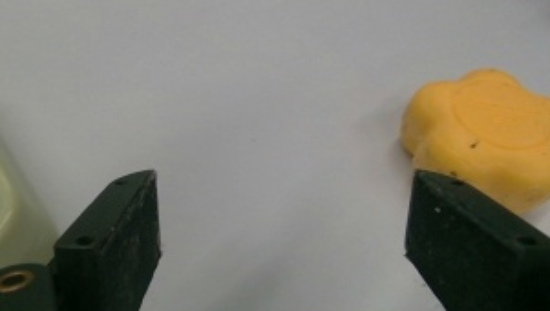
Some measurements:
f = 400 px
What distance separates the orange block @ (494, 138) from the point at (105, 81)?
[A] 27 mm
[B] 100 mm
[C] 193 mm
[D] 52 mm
[C] 193 mm
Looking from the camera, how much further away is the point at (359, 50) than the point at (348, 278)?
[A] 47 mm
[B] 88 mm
[B] 88 mm
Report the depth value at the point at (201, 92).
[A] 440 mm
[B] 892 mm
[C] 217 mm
[C] 217 mm
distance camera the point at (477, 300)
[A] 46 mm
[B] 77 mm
[B] 77 mm
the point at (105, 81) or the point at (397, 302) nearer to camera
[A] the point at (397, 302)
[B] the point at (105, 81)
[A] the point at (397, 302)
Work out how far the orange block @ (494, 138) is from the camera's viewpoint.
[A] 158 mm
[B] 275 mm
[A] 158 mm
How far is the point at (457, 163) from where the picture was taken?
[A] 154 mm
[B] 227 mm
[A] 154 mm
